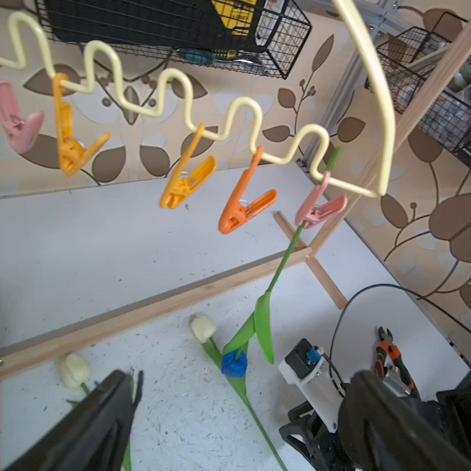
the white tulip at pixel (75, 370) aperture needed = 1.8 inches
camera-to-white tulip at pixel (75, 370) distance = 14.8 inches
